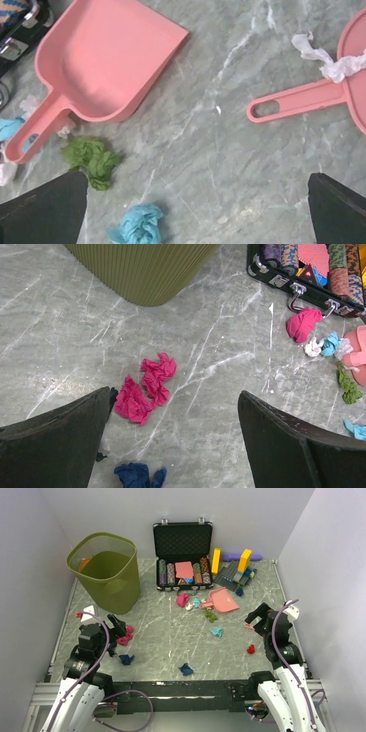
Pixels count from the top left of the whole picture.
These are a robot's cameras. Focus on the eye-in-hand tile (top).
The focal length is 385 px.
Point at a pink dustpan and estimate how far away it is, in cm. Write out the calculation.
Position in the image: (110, 52)
Opposite edges: (25, 162), (141, 3)
Span in the image = sqrt((141 - 25)**2 + (162 - 3)**2) = 197 px
Real span ~ 19.8 cm
Depth = focal length * real span / span in the image = 385 * 19.8 / 197 = 38.7 cm
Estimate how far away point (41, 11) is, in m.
0.416
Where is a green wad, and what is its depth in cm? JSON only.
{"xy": [91, 160], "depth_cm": 37.6}
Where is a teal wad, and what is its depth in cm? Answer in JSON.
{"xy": [137, 230], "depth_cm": 33.1}
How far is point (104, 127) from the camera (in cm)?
39.3
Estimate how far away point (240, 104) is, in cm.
33.6
